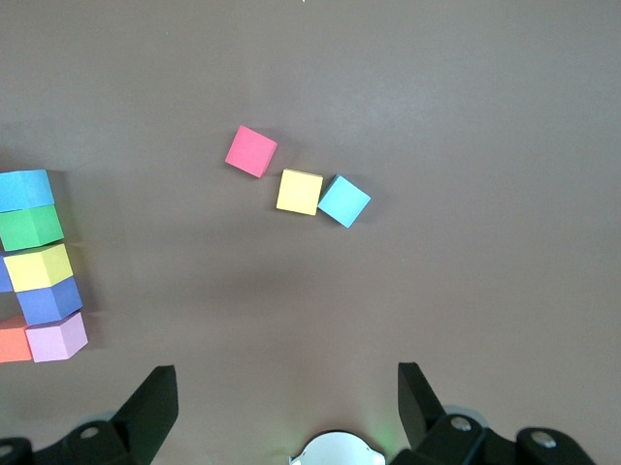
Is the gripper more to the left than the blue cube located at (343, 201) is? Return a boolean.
True

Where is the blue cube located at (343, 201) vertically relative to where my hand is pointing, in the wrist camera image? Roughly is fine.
Up by 62 millimetres.

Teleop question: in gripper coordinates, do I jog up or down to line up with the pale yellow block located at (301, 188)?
Up.

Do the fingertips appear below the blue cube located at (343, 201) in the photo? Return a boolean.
True.

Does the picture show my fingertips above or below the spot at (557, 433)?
Above.

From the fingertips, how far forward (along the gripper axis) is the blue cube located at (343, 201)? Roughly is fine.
429 millimetres.

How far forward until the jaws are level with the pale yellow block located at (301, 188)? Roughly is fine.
425 millimetres.

